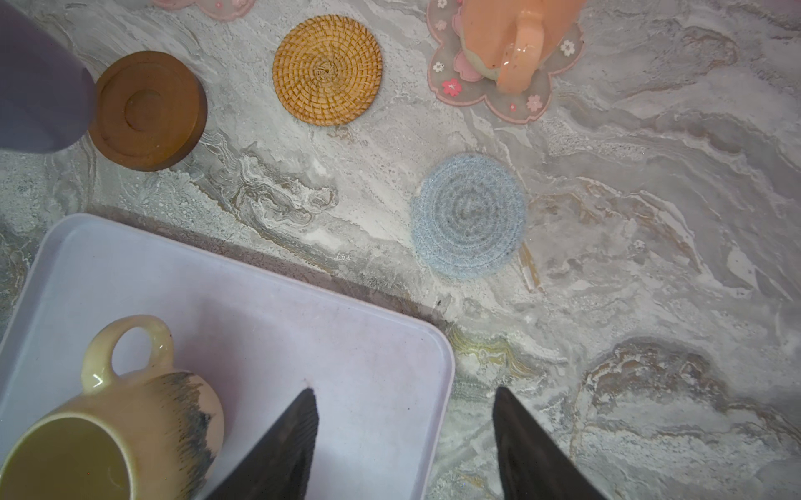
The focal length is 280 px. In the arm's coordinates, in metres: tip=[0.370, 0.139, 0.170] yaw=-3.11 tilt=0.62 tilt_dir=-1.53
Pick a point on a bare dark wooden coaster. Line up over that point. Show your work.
Bare dark wooden coaster: pixel (147, 111)
Spot straight below the gripper: (403, 337)
Gap right in the picture: about -0.248 m
Gap up in the picture: about 0.196 m
Picture right, in the arm's axes = (cos(yaw), sin(yaw)) = (cos(-3.11), sin(-3.11)) = (-1.000, -0.032)
Picture up, in the arm's axes = (-sin(yaw), cos(yaw)) = (0.032, -1.000)
Move = gap right * picture right + gap up * picture up = -0.248 * (-1.000, -0.032) + 0.196 * (0.032, -1.000) = (0.254, -0.188) m
Goal = tip + move = (0.370, 0.139) + (0.254, -0.188) = (0.624, -0.049) m
Distance to move = sqrt(0.254^2 + (-0.188)^2) = 0.316 m
Lined up to begin with (within 0.02 m)? 0.316 >= 0.02, so no
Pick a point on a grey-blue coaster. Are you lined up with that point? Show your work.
Grey-blue coaster: pixel (468, 217)
Spot straight below the gripper: (403, 337)
Gap right in the picture: about 0.059 m
Gap up in the picture: about 0.099 m
Picture right, in the arm's axes = (cos(yaw), sin(yaw)) = (cos(-3.11), sin(-3.11)) = (-1.000, -0.032)
Picture up, in the arm's axes = (-sin(yaw), cos(yaw)) = (0.032, -1.000)
Move = gap right * picture right + gap up * picture up = 0.059 * (-1.000, -0.032) + 0.099 * (0.032, -1.000) = (-0.056, -0.101) m
Goal = tip + move = (0.370, 0.139) + (-0.056, -0.101) = (0.314, 0.038) m
Distance to move = sqrt((-0.056)^2 + (-0.101)^2) = 0.115 m
Lined up (within 0.02 m)? 0.115 >= 0.02, so no
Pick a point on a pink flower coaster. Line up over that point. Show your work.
Pink flower coaster: pixel (520, 104)
Spot straight below the gripper: (403, 337)
Gap right in the picture: about 0.111 m
Gap up in the picture: about 0.203 m
Picture right, in the arm's axes = (cos(yaw), sin(yaw)) = (cos(-3.11), sin(-3.11)) = (-1.000, -0.032)
Picture up, in the arm's axes = (-sin(yaw), cos(yaw)) = (0.032, -1.000)
Move = gap right * picture right + gap up * picture up = 0.111 * (-1.000, -0.032) + 0.203 * (0.032, -1.000) = (-0.105, -0.207) m
Goal = tip + move = (0.370, 0.139) + (-0.105, -0.207) = (0.265, -0.068) m
Distance to move = sqrt((-0.105)^2 + (-0.207)^2) = 0.232 m
Lined up to begin with (within 0.02 m)? 0.232 >= 0.02, so no
